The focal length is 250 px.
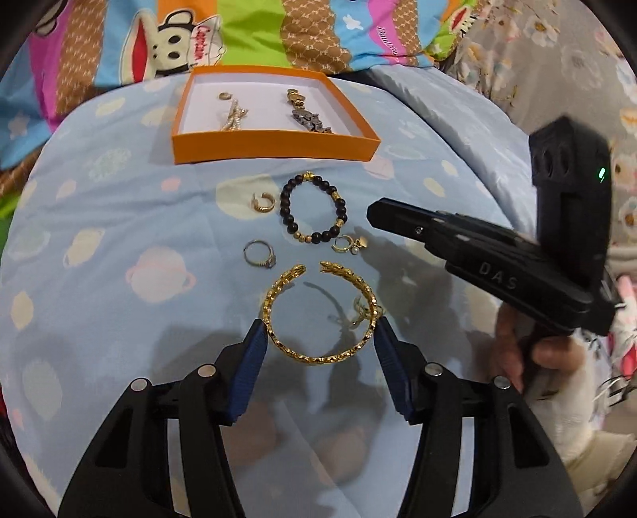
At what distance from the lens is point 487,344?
0.185 metres

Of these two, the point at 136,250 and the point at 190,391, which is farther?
the point at 136,250

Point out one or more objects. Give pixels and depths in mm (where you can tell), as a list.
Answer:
- pearl earring (352,245): 190 mm
- gold bangle (319,311)

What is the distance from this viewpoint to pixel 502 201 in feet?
1.061

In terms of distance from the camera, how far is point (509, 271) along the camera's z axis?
8.0 cm

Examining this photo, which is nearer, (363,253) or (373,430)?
(373,430)

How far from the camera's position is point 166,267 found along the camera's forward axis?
14.0 centimetres

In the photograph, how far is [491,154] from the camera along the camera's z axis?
36.9cm

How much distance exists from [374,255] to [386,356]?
0.111 m

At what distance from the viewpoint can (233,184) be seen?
188 mm

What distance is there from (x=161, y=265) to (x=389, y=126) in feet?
1.178

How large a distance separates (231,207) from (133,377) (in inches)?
5.54

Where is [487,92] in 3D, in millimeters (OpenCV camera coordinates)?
(828, -815, 771)

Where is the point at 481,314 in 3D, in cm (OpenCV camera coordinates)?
(16.3, 5.6, 20.0)

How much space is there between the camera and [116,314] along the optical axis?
0.114 metres

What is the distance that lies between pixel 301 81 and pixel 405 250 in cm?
31.6

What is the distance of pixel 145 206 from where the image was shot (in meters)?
0.155

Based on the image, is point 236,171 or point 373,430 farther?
point 236,171
